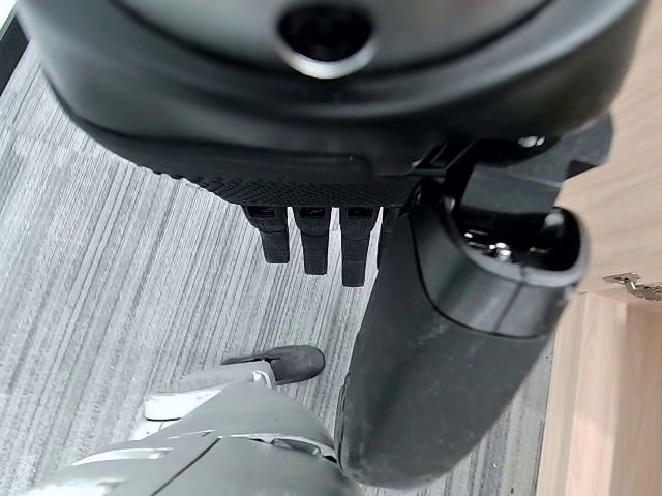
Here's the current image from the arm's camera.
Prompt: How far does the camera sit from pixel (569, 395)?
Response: I'd say 586mm.

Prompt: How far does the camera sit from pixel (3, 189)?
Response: I'd say 482mm.

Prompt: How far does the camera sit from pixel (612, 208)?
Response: I'd say 423mm.

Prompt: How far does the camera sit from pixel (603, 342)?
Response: I'd say 591mm.

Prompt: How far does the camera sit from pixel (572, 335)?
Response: I'd say 609mm.

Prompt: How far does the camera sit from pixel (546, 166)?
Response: I'd say 58mm.

